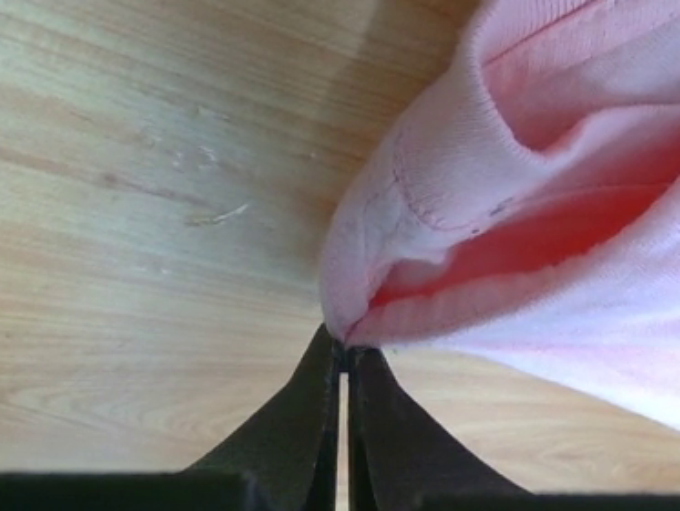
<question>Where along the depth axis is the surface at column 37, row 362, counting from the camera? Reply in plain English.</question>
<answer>Looks like 16.0cm.</answer>
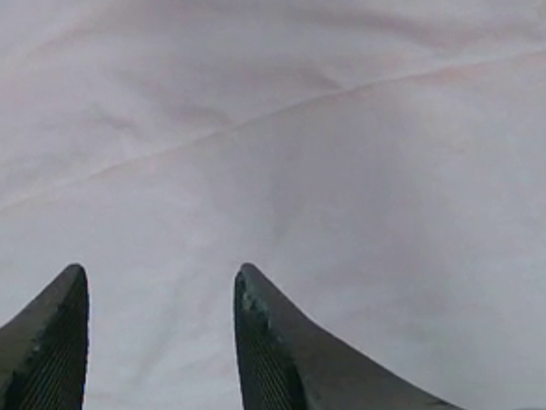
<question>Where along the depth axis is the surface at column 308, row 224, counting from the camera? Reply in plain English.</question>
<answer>Looks like 32.8cm.</answer>
